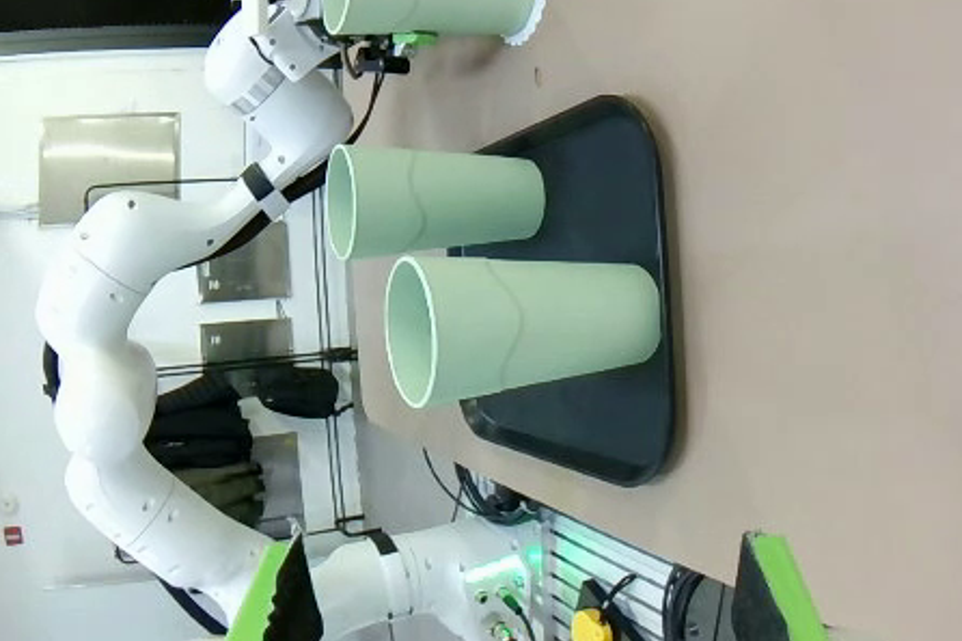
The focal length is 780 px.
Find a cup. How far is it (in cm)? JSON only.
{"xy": [473, 324], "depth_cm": 41.6}
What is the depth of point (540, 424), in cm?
64.5
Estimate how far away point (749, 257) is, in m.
0.414
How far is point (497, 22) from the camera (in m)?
0.612
